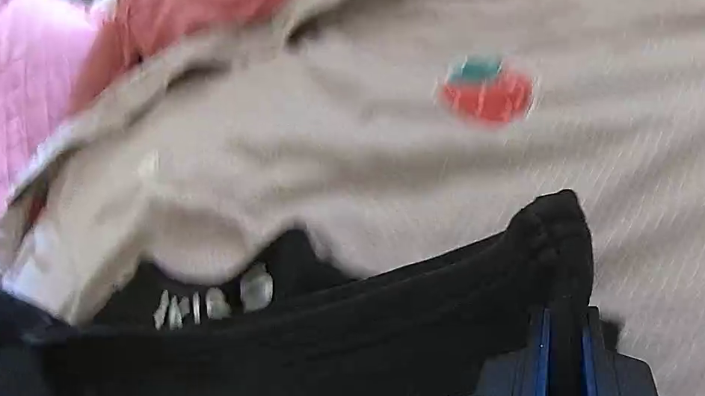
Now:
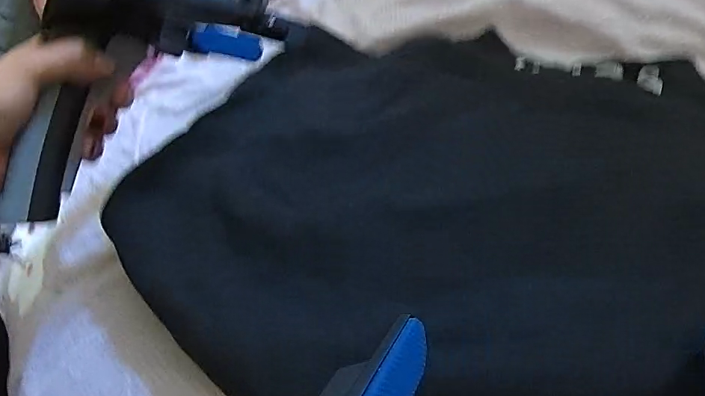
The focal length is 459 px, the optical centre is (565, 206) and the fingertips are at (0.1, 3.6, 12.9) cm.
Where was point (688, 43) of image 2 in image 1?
[307, 184]
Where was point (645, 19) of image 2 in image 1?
[268, 163]
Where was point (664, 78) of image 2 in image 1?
[273, 271]
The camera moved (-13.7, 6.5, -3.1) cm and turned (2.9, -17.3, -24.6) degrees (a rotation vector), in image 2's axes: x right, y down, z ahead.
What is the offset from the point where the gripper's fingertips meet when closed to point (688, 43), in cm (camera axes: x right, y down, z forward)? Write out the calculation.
Same point in image 1: (307, 184)
Lens distortion: too large to triangulate
Depth ≈ 28.7 cm
Right of the camera ≈ 8.3 cm
Down from the camera ≈ -10.9 cm
From the fingertips = (right, down, depth) - fingertips = (8.3, -10.9, 28.7) - (0.1, 3.6, 12.9) = (8.2, -14.5, 15.8) cm
Between the fingers? no
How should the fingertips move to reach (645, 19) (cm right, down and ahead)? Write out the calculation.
Same point in image 1: (268, 163)
Lens distortion: too large to triangulate
Depth ≈ 31.2 cm
Right of the camera ≈ 5.8 cm
Down from the camera ≈ -13.6 cm
From the fingertips = (right, down, depth) - fingertips = (5.8, -13.6, 31.2) - (0.1, 3.6, 12.9) = (5.7, -17.2, 18.3) cm
Between the fingers? no
